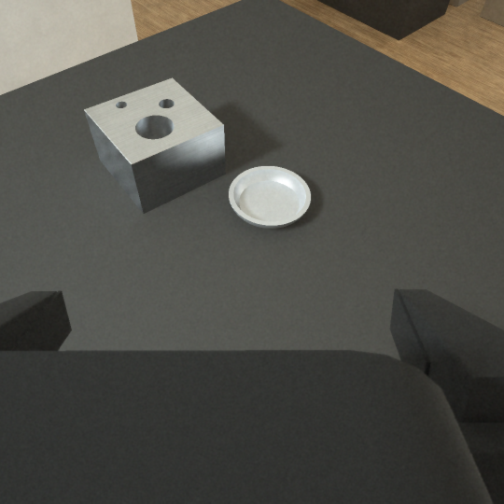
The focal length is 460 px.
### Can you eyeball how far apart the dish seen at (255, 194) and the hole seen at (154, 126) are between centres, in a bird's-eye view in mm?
86 millimetres

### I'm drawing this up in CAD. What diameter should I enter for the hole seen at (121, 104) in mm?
8 millimetres

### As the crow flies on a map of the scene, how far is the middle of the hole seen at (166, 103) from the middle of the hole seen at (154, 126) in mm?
28 millimetres

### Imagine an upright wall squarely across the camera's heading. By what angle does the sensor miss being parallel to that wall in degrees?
53 deg

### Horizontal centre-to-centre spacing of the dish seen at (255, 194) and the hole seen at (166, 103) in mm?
94 millimetres

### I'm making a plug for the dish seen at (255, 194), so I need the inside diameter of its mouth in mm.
54 millimetres

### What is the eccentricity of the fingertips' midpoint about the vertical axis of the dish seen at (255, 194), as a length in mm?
180 millimetres

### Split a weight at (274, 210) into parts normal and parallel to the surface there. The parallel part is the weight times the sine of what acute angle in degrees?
0 deg

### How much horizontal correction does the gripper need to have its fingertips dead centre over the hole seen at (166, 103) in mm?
239 millimetres

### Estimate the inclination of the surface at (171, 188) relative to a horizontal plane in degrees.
90 deg

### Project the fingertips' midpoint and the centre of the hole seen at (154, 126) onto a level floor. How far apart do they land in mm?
214 millimetres

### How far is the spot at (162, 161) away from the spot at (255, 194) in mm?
74 millimetres

